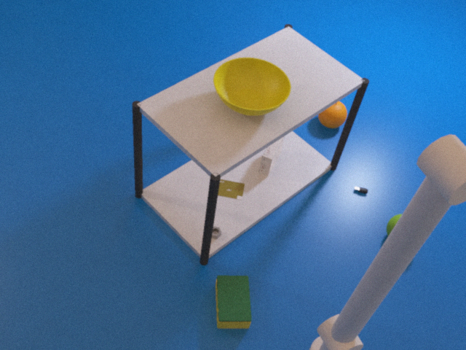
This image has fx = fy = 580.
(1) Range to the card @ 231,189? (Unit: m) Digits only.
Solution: 1.50
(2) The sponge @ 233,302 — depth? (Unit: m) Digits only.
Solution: 1.27
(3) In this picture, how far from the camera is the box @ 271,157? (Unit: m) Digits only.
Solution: 1.49
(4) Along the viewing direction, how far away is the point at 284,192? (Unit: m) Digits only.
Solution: 1.51
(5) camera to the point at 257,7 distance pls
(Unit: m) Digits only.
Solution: 2.05
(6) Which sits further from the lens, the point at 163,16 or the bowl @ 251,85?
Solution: point at 163,16
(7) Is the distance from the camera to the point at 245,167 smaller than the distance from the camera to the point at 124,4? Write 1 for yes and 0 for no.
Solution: 1
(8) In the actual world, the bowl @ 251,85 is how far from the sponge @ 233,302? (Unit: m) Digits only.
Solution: 0.48
